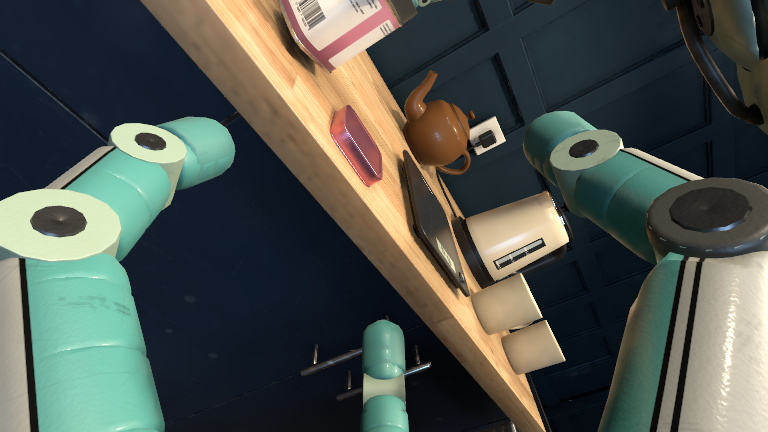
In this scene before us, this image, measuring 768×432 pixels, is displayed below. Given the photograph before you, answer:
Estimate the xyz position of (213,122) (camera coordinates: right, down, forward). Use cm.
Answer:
(-5.0, -2.7, 11.3)

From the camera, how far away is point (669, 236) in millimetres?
65

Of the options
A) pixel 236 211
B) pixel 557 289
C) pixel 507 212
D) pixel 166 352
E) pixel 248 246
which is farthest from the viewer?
pixel 557 289

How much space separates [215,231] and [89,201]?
1.337ft

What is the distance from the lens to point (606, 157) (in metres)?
0.09

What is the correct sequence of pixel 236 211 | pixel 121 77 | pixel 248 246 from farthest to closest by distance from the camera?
pixel 248 246 → pixel 236 211 → pixel 121 77

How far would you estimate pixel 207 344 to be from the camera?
0.59 m

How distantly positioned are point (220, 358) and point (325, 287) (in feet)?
0.78

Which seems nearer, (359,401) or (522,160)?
(359,401)

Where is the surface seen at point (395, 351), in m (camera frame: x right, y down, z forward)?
(0.005, 0.055, 0.158)

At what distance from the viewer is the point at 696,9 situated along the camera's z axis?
0.18 m

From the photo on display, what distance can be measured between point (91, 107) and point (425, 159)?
23.08 inches

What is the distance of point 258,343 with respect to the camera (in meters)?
0.59

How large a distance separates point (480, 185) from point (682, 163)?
1.995ft

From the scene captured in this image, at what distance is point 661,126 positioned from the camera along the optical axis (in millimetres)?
1079

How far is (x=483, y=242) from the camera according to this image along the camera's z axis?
0.82m

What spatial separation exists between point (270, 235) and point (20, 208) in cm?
40.6

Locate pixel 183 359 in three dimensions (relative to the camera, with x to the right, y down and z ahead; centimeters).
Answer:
(-31.5, 22.5, 60.8)

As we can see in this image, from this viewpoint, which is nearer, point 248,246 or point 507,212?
point 248,246

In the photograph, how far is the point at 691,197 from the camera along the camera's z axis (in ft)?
0.22

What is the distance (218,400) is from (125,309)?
74.9cm

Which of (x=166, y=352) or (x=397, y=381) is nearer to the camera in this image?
(x=397, y=381)

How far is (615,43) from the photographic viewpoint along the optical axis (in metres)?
0.93
